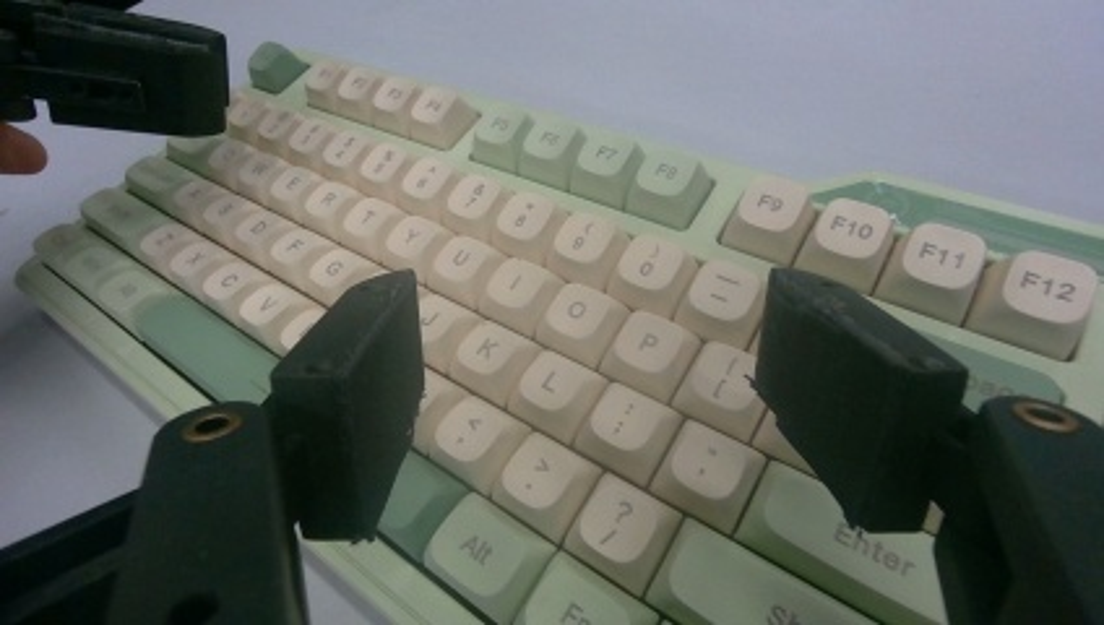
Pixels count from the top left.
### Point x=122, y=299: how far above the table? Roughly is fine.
3 centimetres

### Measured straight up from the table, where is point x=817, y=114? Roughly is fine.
0 centimetres

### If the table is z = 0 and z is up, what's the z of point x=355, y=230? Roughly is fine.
3 centimetres

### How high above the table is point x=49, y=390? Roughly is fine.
0 centimetres

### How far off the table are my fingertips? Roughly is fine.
5 centimetres

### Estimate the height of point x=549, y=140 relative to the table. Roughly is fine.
4 centimetres

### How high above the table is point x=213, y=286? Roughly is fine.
3 centimetres

